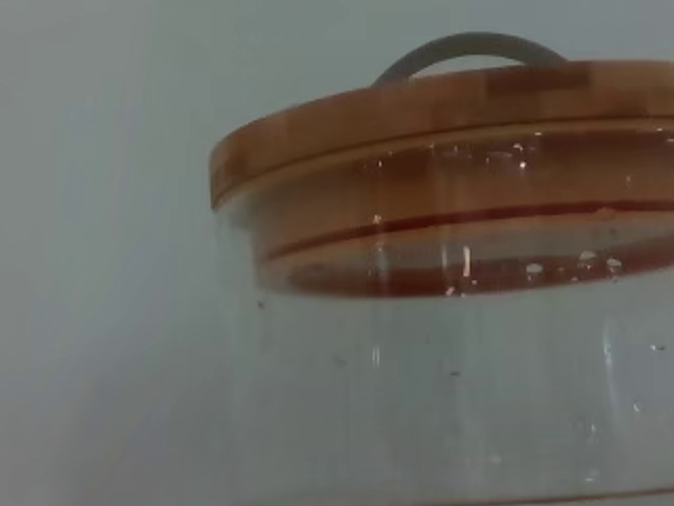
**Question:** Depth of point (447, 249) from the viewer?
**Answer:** 287 millimetres.

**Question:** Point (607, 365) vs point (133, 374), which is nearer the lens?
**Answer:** Point (607, 365).

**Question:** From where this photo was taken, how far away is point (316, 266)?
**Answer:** 306 millimetres.

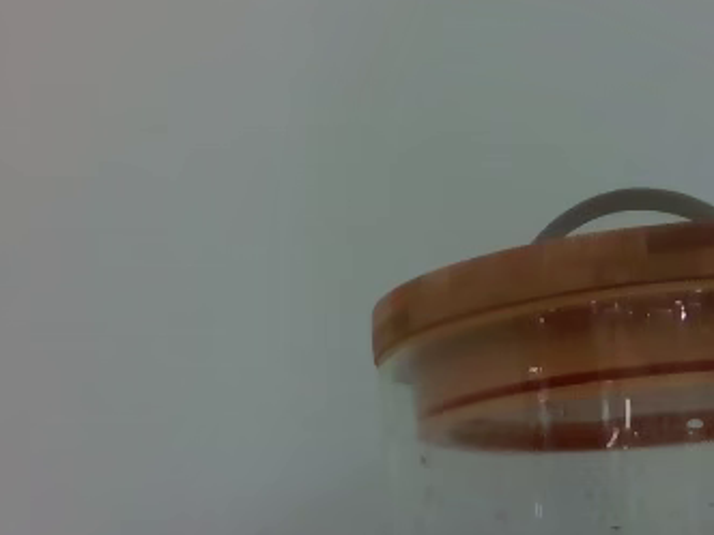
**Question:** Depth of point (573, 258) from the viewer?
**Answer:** 285 millimetres.

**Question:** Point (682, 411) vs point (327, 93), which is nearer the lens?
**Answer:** Point (682, 411).

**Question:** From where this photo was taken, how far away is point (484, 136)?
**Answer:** 488 millimetres.

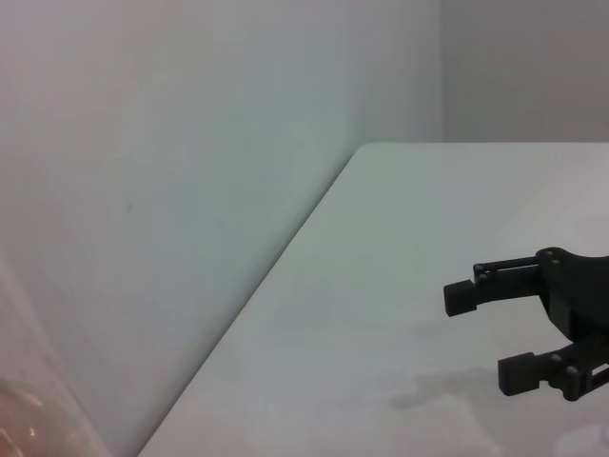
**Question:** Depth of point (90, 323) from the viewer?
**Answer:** 385 millimetres.

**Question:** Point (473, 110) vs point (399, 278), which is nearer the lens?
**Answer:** Point (399, 278).

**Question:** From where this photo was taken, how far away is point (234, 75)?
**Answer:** 499 millimetres.

